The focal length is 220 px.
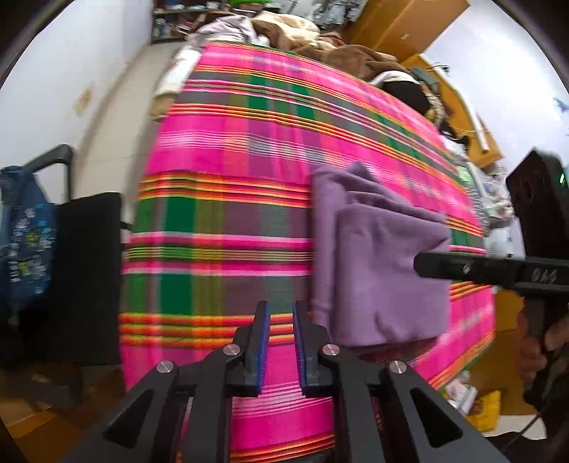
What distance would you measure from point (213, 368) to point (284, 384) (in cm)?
15.0

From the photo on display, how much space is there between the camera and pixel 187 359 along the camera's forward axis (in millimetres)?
162

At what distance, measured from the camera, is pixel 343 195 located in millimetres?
235

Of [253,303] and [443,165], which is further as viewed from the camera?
[443,165]

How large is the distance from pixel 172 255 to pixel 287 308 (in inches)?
4.74

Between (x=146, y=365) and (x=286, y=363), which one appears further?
(x=286, y=363)

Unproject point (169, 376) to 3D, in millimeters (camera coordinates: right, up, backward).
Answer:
(-38, -43, -57)

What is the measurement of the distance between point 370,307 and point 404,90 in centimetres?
122.1

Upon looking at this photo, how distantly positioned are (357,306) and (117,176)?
3.699 feet

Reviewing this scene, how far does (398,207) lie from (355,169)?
7.5 cm

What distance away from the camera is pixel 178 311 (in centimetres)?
17.2

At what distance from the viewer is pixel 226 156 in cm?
22.9

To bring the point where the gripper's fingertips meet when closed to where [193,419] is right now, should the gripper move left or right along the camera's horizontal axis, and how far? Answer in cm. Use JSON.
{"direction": "left", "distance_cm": 2.4}

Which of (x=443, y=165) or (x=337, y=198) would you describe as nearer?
(x=337, y=198)

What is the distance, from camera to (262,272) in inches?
8.16

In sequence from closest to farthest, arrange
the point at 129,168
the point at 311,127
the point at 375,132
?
the point at 311,127 → the point at 375,132 → the point at 129,168

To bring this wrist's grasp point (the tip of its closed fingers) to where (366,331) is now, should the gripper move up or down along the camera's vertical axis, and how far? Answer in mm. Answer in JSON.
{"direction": "down", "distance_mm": 50}

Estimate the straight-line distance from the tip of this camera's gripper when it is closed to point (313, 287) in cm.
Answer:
8.0

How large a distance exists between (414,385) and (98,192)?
1.191 metres

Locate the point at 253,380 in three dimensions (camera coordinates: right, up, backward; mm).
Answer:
(-10, -45, -65)

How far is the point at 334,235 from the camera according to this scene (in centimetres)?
21.8

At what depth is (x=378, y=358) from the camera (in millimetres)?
222

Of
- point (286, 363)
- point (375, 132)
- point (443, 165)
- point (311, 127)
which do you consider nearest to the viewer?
point (286, 363)

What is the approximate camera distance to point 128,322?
0.503ft

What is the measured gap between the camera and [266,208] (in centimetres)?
22.8

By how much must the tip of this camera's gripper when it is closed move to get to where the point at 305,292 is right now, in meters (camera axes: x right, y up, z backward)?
(0.023, -0.008, -0.086)

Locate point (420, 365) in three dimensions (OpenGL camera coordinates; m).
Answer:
(0.200, -0.169, -0.238)
